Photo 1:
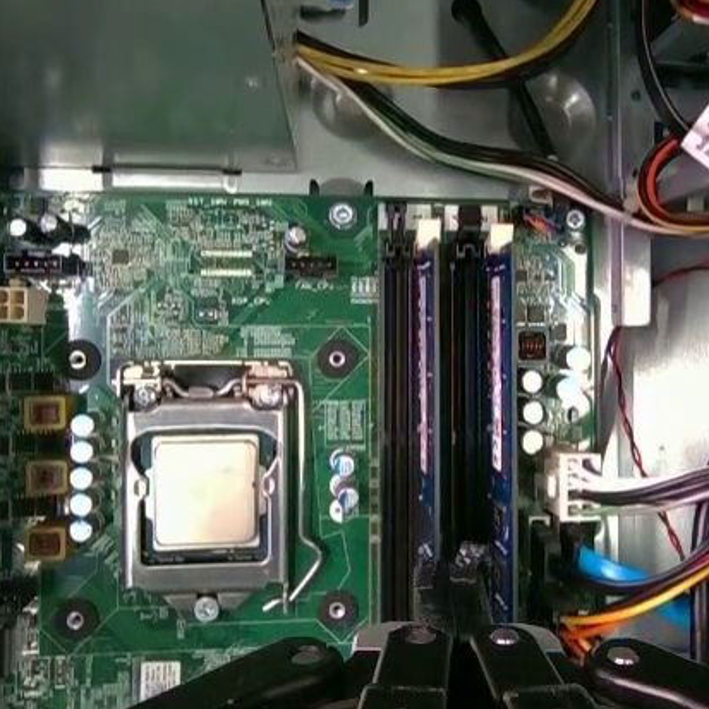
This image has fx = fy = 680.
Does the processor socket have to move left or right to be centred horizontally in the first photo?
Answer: right
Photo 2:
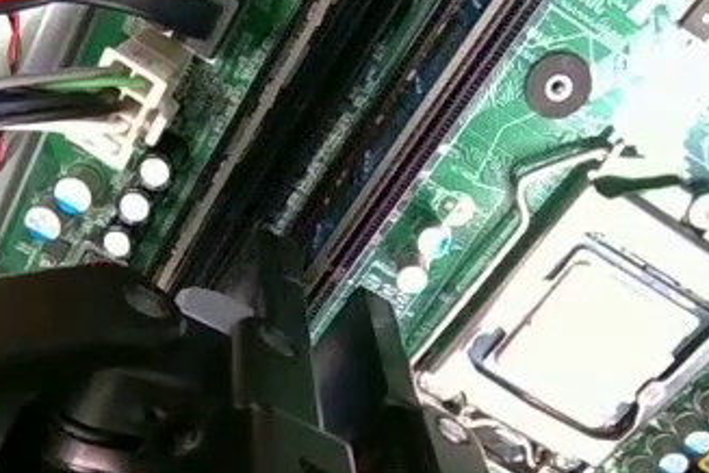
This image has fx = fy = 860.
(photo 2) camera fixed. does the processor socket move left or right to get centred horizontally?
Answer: left
